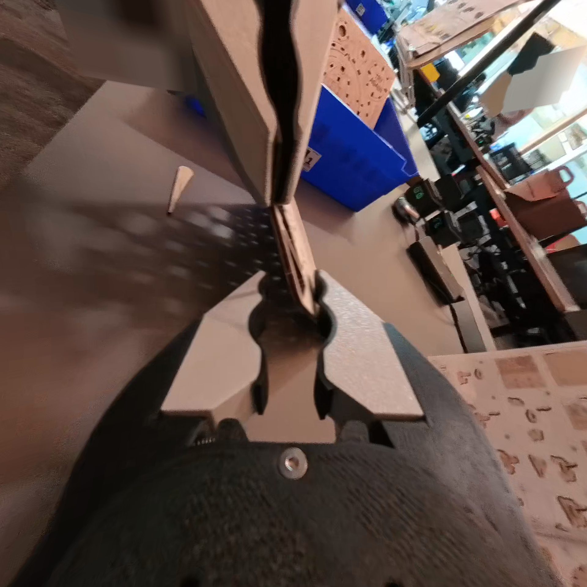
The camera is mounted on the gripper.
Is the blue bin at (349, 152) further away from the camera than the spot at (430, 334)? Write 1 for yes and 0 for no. 0
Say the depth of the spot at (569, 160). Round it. Roughly 452 centimetres from the viewpoint.
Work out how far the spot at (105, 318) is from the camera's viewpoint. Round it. 15 centimetres from the camera.
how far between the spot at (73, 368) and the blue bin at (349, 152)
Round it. Just about 33 centimetres.
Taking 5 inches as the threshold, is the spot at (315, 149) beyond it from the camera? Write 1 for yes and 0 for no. 1
